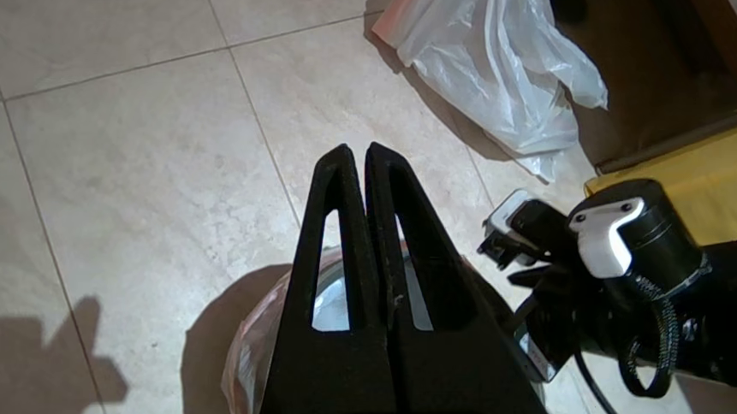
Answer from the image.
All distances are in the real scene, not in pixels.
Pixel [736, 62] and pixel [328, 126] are 69.1 cm apart.
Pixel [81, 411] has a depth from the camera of 62.1 cm.
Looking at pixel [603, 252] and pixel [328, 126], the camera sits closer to pixel [603, 252].
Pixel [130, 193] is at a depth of 69.7 cm.
